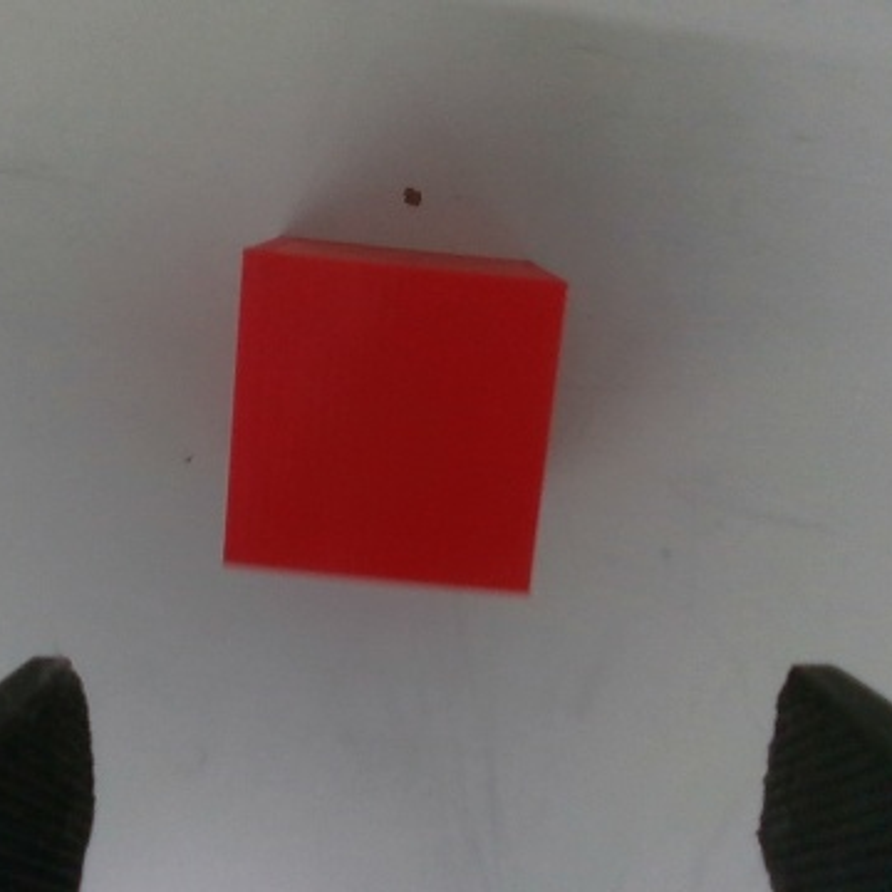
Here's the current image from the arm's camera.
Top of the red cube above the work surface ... 2.1 inches
